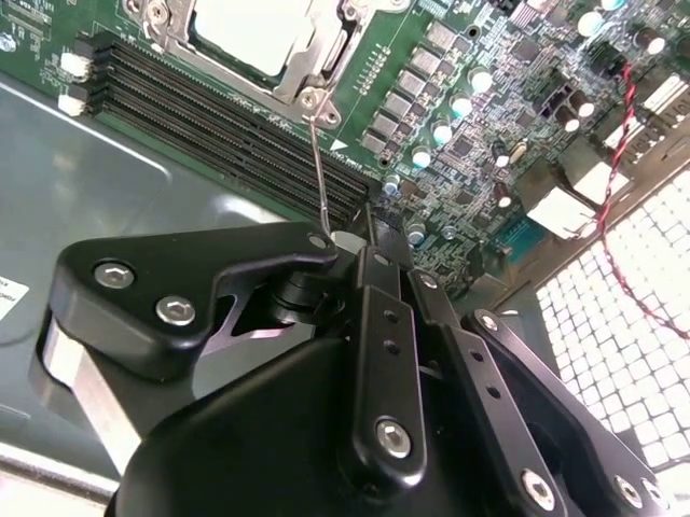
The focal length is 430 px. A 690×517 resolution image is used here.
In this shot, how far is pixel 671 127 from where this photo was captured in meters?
0.163

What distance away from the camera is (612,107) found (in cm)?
17.4

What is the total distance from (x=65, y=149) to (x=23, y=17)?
0.191 feet

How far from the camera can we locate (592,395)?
0.472 feet

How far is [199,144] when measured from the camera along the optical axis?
21.2cm

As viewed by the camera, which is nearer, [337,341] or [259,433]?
[259,433]

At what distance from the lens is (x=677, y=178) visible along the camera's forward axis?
0.499 ft

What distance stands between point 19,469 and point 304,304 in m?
0.088

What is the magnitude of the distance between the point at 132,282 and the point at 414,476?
5.6cm

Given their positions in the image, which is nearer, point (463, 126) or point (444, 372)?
point (444, 372)

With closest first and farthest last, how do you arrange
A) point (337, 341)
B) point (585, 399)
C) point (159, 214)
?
point (337, 341) → point (585, 399) → point (159, 214)

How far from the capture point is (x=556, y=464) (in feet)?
0.300

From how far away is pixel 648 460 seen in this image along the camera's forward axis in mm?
118

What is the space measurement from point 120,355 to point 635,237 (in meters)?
0.172

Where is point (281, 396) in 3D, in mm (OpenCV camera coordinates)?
(-10, 24, 72)

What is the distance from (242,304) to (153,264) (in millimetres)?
26

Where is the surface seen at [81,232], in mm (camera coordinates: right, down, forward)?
(-106, -9, 171)

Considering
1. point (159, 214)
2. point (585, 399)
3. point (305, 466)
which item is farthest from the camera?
point (159, 214)

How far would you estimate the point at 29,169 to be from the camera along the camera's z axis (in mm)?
178

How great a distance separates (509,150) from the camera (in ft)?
0.633

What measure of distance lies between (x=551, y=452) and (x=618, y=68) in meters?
0.135

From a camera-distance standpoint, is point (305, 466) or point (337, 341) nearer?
point (305, 466)

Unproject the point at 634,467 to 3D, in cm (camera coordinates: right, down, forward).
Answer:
(6.0, 4.4, 8.7)
